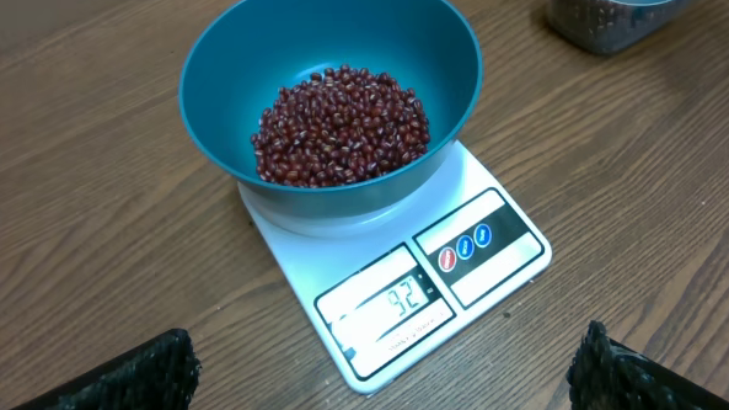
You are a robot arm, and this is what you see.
end effector tip to the scale at (400, 271) distance (centimetres)	15
claw tip to the blue bowl at (290, 32) distance (centimetres)	25
